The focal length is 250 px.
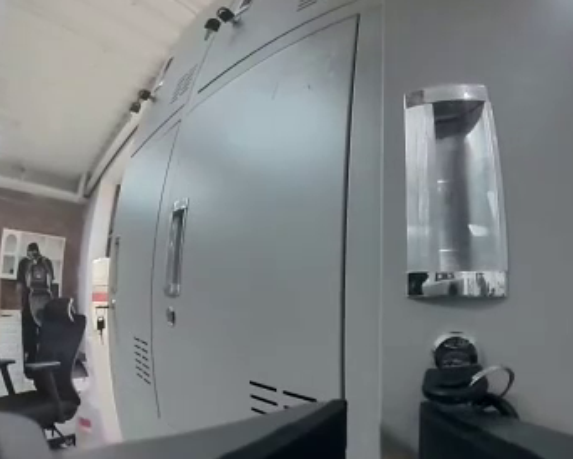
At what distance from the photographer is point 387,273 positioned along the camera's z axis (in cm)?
12.6

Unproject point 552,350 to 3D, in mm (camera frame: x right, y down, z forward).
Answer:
(101, 45, 54)

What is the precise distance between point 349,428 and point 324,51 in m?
0.296

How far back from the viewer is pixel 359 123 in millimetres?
166

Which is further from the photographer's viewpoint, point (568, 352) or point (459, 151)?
point (459, 151)

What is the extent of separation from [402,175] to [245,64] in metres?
0.274

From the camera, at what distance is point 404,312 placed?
113mm

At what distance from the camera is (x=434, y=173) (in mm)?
106

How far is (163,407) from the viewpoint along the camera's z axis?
0.945ft

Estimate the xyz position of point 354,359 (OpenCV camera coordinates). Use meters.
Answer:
(0.035, 0.073, 0.127)

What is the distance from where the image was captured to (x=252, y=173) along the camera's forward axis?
231mm

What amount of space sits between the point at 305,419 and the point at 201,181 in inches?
10.53

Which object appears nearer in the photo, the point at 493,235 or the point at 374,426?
the point at 493,235

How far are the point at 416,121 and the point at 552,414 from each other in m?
0.158

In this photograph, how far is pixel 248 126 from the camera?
0.256m

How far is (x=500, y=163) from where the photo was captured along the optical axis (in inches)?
3.44

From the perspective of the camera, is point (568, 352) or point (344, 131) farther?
point (344, 131)

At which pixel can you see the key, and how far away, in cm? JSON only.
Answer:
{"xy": [463, 379], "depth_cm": 7.9}
